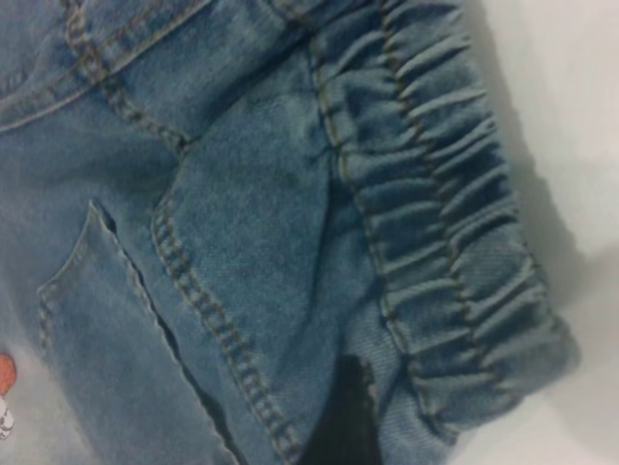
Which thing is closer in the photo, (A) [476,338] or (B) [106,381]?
(A) [476,338]

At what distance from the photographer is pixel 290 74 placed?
0.160 m

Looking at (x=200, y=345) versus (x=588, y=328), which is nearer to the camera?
(x=588, y=328)

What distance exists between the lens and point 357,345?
0.158 meters

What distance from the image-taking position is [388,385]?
0.495ft

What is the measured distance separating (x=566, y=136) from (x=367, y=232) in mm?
52

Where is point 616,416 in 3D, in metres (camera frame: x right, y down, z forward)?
(0.071, 0.041, 0.135)

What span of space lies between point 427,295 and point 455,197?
0.025 meters

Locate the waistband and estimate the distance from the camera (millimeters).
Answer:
[435, 223], 144 millimeters

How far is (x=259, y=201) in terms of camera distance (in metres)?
0.164

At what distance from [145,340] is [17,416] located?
15.2 cm

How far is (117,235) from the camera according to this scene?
0.690 feet

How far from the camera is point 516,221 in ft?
0.437

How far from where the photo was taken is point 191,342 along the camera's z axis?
195 millimetres

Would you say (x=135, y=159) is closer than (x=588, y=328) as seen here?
No

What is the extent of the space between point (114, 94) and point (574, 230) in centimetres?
14.4

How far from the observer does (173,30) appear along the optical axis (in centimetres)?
17.3

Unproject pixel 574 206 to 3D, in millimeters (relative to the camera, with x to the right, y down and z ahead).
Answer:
(59, -7, 130)
